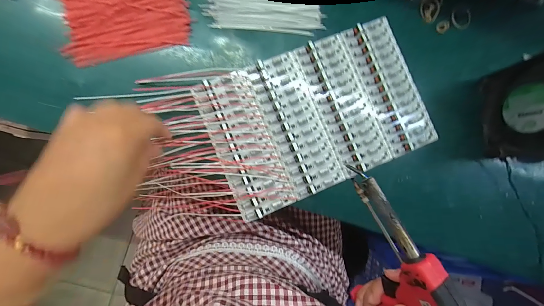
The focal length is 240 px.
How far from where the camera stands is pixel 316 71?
326 mm

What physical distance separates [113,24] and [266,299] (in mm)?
387

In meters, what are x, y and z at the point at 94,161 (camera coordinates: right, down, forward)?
(-0.131, 0.006, 0.174)

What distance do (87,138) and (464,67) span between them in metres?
0.480

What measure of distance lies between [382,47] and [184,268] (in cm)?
42.6

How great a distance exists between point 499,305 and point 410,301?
1.168 metres

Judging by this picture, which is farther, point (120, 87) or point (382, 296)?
point (120, 87)

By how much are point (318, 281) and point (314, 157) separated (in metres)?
0.218

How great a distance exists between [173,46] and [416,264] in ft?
1.241

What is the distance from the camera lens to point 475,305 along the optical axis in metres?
1.049

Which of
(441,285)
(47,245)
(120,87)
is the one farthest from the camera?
(120,87)

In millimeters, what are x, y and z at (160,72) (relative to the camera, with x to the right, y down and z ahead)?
(-148, -107, 314)

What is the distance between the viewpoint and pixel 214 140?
1.023 ft

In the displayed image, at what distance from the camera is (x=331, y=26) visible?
1.099 feet

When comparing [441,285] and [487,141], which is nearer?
[441,285]

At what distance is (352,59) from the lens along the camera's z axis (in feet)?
1.097

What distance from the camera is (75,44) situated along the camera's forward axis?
299 millimetres

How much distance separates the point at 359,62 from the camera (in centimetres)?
33.4

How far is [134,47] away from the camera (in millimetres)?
312

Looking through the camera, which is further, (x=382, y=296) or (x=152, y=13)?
(x=152, y=13)

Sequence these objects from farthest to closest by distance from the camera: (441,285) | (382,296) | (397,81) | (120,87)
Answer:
(397,81) → (120,87) → (382,296) → (441,285)

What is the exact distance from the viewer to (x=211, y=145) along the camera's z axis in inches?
12.30

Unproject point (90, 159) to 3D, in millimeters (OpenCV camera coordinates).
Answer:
(-134, 5, 173)
